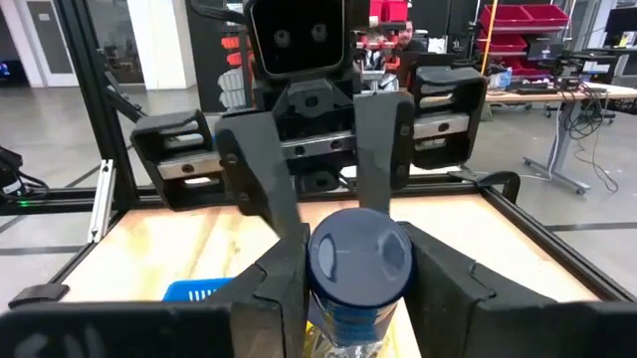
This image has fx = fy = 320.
[request] When you look at this photo, can you tell me which of the two, the spot at [198, 196] or the spot at [91, 144], is positioned farther away from the camera that took it?
[reply] spot at [91, 144]
[request] Please determine whether the spot at [92, 31] is closer to the camera than the spot at [292, 238].
[reply] No.
[request] Could you tell me how far apart the spot at [198, 196] and the spot at [292, 238] really are? [m]
[reply] 0.120
[request] Please estimate how far the spot at [395, 96] lies from the spot at [352, 120]. [m]
[reply] 0.031
[request] Say the depth of the spot at [352, 120]. [m]
[reply] 0.174
[request] What's the spatial distance between the spot at [92, 31] and the spot at [91, 144]? [m]
[reply] 3.960
[request] quick q: the spot at [395, 96] under 0.06 m from the cam?
[reply] No.
[request] Would the spot at [496, 118] be more than 7 m from the camera in this shot?
[reply] No.
